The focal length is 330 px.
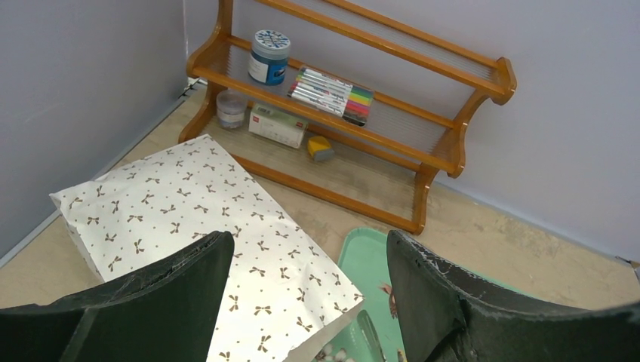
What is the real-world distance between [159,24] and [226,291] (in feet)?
1.73

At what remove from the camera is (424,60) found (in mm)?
475

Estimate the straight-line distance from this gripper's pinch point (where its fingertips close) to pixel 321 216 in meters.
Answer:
0.47

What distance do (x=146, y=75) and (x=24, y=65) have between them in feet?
0.75

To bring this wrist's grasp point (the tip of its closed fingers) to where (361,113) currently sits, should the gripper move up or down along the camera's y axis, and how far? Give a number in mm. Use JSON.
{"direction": "up", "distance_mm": 146}

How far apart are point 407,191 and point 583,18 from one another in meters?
0.41

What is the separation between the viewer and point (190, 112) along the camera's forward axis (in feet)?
2.26

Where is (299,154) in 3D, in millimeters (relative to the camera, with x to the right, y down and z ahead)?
(-54, -63, 691)

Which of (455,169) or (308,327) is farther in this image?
(455,169)

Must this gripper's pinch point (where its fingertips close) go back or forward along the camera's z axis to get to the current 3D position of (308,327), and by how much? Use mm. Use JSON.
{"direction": "forward", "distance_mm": 175}

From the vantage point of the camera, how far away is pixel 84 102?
0.50 m

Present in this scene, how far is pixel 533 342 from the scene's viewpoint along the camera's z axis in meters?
0.05

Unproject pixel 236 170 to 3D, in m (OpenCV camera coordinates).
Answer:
(-0.135, -0.020, 0.499)

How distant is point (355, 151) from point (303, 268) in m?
0.41

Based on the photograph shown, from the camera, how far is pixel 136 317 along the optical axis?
0.07m

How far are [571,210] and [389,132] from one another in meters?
0.46

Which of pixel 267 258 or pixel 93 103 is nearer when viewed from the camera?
pixel 267 258

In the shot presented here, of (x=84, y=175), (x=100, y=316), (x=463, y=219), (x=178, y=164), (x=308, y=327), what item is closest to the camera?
(x=100, y=316)

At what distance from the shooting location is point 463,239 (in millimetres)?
672

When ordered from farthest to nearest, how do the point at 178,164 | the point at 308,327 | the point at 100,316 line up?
the point at 178,164 → the point at 308,327 → the point at 100,316

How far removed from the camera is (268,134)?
0.67 meters

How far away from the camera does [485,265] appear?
647mm

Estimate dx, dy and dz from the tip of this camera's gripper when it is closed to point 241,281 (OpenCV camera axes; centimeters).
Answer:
(-8.1, 8.1, 19.8)

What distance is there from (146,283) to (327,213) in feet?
1.77

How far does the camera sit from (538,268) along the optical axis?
2.228 ft

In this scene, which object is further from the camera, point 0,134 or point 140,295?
point 0,134

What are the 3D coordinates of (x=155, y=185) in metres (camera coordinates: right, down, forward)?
(-0.222, 0.001, 0.425)
